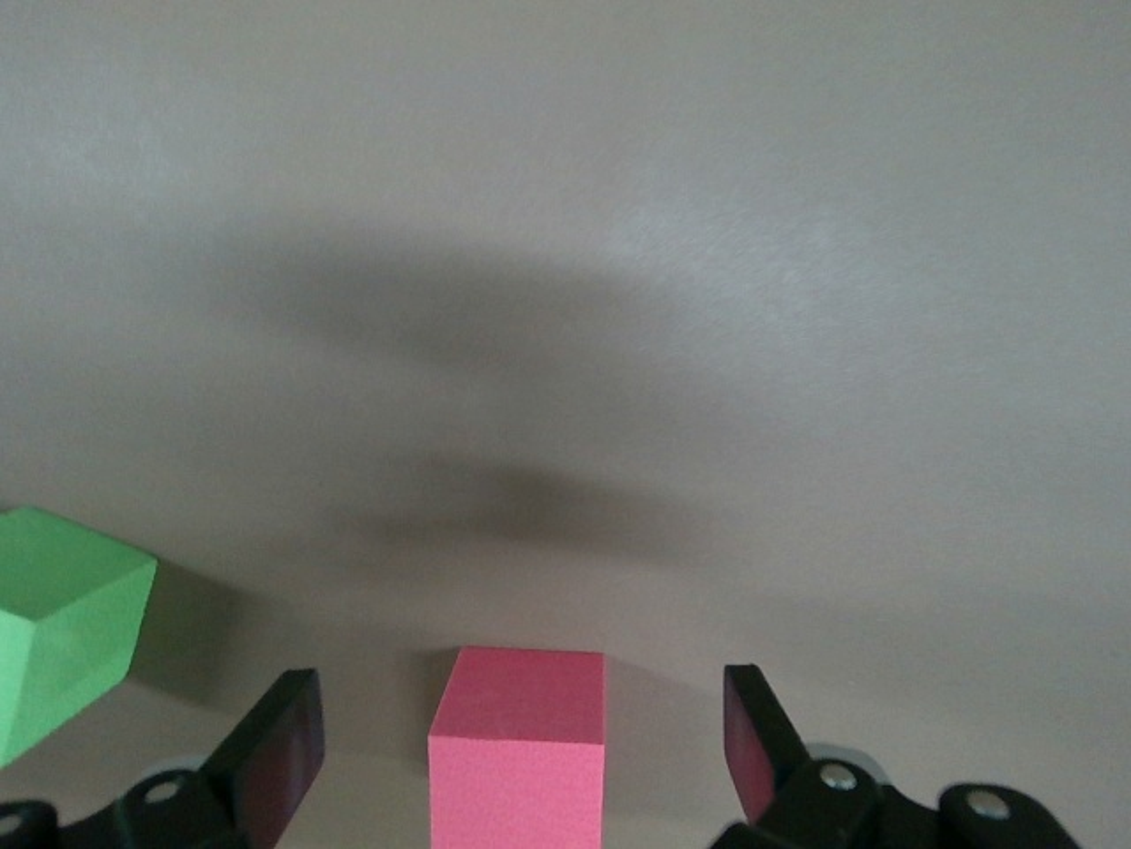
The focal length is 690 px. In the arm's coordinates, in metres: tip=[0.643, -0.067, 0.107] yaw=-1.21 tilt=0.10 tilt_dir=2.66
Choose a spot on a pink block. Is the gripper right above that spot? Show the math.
Pink block: at (516, 738)
Going straight down, the gripper lands at: (560, 527)
Error right in the picture ≈ -0.012 m
Error up in the picture ≈ -0.057 m
Picture right, in the arm's axes = (cos(yaw), sin(yaw)) = (cos(-1.21), sin(-1.21)) = (0.353, -0.936)
Picture up, in the arm's axes = (-sin(yaw), cos(yaw)) = (0.936, 0.353)
Move = error right × picture right + error up × picture up = -0.012 × (0.353, -0.936) + (-0.057) × (0.936, 0.353) = (-0.058, -0.009) m
Target = tip + move = (0.643, -0.067) + (-0.058, -0.009) = (0.585, -0.076) m
Distance to move = √((-0.058)² + (-0.009)²) = 0.059 m
Lined up (within 0.02 m)? 0.059 ≥ 0.02, so no
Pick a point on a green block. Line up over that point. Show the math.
Green block: at (76, 584)
Going straight down, the gripper lands at: (560, 527)
Error right in the picture ≈ -0.178 m
Error up in the picture ≈ -0.012 m
Picture right, in the arm's axes = (cos(yaw), sin(yaw)) = (cos(-1.21), sin(-1.21)) = (0.353, -0.936)
Picture up, in the arm's axes = (-sin(yaw), cos(yaw)) = (0.936, 0.353)
Move = error right × picture right + error up × picture up = -0.178 × (0.353, -0.936) + (-0.012) × (0.936, 0.353) = (-0.074, 0.162) m
Target = tip + move = (0.643, -0.067) + (-0.074, 0.162) = (0.569, 0.095) m
Distance to move = √((-0.074)² + 0.162²) = 0.178 m
Lined up already (within 0.02 m)? 0.178 ≥ 0.02, so no
